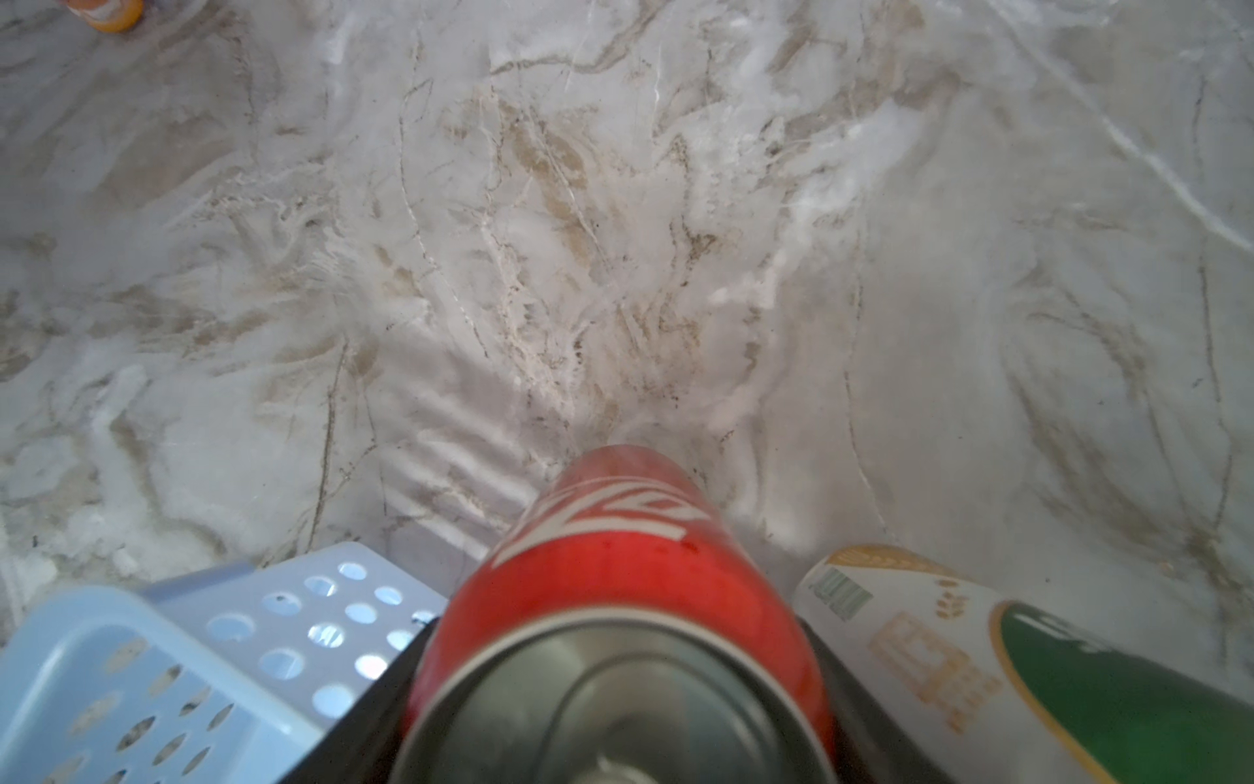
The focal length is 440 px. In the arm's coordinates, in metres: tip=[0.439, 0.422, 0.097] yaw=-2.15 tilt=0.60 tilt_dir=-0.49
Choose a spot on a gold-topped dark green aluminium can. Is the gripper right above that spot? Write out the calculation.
Gold-topped dark green aluminium can: at (1008, 695)
Where the gripper would land: (632, 560)
Offset right in the image ≈ 0.070 m
Offset up in the image ≈ -0.002 m
Image right, in the arm's axes = (cos(yaw), sin(yaw)) = (cos(-2.15), sin(-2.15)) = (-0.547, -0.837)
Image up, in the arm's axes = (-sin(yaw), cos(yaw)) = (0.837, -0.547)
Move = offset right × image right + offset up × image up = 0.070 × (-0.547, -0.837) + (-0.002) × (0.837, -0.547) = (-0.040, -0.057) m
New position = tip + move = (0.439, 0.422) + (-0.040, -0.057) = (0.399, 0.365) m
Length of the move = √((-0.040)² + (-0.057)²) = 0.070 m
Lined up (within 0.02 m)? 0.070 ≥ 0.02, so no
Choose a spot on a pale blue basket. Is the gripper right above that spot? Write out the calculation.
Pale blue basket: at (328, 613)
Where the gripper would land: (632, 560)
Offset right in the image ≈ -0.083 m
Offset up in the image ≈ -0.005 m
Image right, in the arm's axes = (cos(yaw), sin(yaw)) = (cos(-2.15), sin(-2.15)) = (-0.547, -0.837)
Image up, in the arm's axes = (-sin(yaw), cos(yaw)) = (0.837, -0.547)
Move = offset right × image right + offset up × image up = -0.083 × (-0.547, -0.837) + (-0.005) × (0.837, -0.547) = (0.041, 0.072) m
New position = tip + move = (0.439, 0.422) + (0.041, 0.072) = (0.480, 0.494) m
Length of the move = √(0.041² + 0.072²) = 0.083 m
Lined up (within 0.02 m)? 0.083 ≥ 0.02, so no
